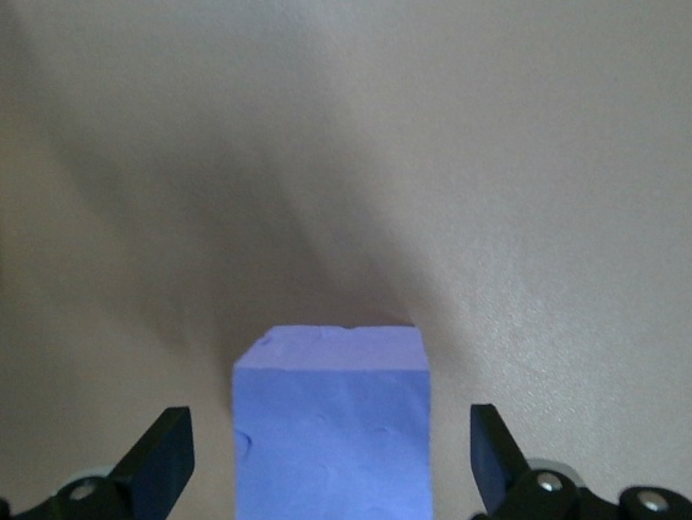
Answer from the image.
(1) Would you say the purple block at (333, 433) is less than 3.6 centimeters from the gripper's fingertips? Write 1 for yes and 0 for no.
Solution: 1
